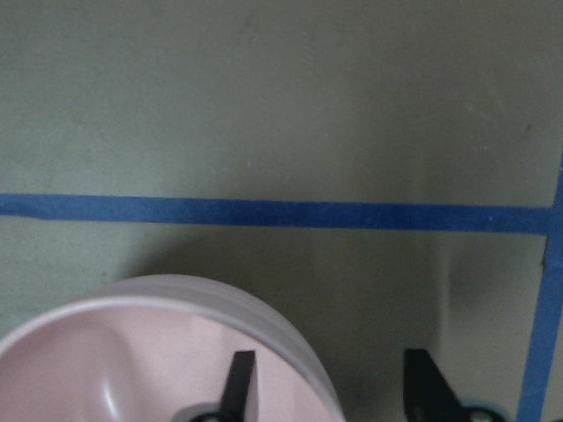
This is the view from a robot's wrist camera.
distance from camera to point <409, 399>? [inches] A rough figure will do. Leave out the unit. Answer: 6
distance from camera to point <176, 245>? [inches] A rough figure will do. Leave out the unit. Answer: 7
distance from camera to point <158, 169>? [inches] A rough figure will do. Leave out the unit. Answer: 7
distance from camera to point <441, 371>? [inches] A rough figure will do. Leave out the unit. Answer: 7
